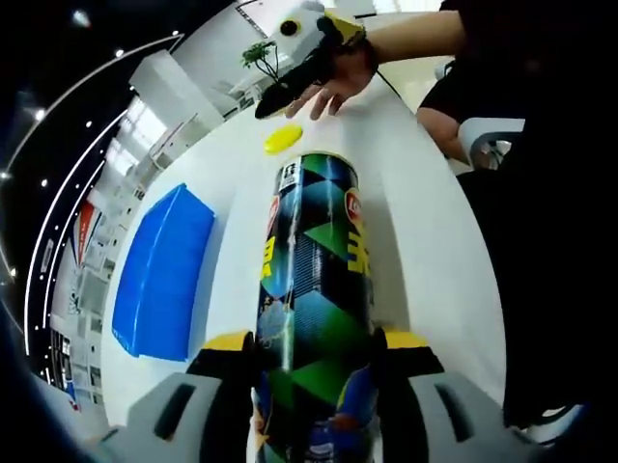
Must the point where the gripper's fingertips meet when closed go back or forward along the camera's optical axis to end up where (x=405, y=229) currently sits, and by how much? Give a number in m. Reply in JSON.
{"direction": "forward", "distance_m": 0.027}

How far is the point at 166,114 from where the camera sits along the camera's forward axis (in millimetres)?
2729

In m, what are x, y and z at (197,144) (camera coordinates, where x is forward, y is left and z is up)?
(0.669, 0.487, 0.375)

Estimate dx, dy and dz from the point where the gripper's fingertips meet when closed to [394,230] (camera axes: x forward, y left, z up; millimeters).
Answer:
(31, -65, 55)

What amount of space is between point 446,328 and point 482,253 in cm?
6.1

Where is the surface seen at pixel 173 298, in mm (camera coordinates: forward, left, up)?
(189, 169, -75)

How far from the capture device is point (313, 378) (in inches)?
2.68

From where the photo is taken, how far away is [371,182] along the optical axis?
0.618 ft

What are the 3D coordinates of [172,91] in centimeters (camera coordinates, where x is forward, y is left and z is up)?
(229.5, 265.5, 266.4)

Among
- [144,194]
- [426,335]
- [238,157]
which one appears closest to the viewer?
[426,335]

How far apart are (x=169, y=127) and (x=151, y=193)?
3867 mm

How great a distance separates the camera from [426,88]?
1482 mm

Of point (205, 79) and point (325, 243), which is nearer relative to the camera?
point (325, 243)

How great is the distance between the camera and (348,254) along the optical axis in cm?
10.1

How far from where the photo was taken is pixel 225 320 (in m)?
0.181

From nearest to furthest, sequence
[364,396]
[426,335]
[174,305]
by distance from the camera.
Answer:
[364,396] < [426,335] < [174,305]

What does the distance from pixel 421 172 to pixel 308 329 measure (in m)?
0.170

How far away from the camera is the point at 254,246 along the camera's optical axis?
8.40 inches

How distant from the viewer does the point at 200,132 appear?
2785 millimetres

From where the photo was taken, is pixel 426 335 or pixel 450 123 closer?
pixel 426 335

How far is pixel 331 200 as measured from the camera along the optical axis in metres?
0.114

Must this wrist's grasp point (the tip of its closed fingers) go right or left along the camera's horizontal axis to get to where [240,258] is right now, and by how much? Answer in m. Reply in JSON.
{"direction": "left", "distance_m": 0.081}

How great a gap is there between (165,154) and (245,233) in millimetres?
2816

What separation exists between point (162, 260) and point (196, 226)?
7.7 centimetres

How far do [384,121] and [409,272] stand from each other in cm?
20.5

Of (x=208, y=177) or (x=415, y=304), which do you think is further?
(x=208, y=177)

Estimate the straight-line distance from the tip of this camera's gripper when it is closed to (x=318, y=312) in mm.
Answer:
46
